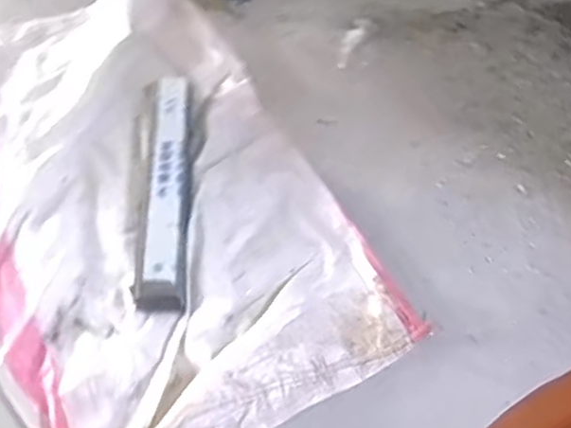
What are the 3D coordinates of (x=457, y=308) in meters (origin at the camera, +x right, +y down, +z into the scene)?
(0.293, 0.162, 1.157)

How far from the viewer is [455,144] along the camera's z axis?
136.7 cm

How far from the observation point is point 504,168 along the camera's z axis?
133.5cm

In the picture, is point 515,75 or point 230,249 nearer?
point 230,249

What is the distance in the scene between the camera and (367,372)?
1.100m

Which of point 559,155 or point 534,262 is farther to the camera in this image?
point 559,155

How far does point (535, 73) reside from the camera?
1.502m

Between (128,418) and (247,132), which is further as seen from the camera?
(247,132)

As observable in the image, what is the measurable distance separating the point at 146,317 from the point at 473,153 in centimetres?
69.1

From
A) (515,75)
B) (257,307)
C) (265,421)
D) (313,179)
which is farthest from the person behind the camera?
(515,75)

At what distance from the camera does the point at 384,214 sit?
1264mm

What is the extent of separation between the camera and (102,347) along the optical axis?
3.769 feet

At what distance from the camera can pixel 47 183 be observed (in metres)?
1.314

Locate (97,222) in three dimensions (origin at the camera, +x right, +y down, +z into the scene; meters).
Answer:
(-0.346, 0.019, 1.297)

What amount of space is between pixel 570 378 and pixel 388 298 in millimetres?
760

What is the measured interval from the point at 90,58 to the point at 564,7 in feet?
3.476

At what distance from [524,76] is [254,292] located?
0.775 metres

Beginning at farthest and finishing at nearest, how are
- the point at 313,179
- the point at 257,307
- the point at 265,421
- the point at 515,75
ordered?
the point at 515,75 → the point at 313,179 → the point at 257,307 → the point at 265,421

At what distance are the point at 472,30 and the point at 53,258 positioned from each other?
1.016 metres

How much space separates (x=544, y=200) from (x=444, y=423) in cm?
49.2

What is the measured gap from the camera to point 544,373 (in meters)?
1.061

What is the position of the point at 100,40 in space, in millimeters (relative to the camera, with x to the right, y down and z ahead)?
(-388, -362, 1517)

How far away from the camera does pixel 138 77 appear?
4.791 ft
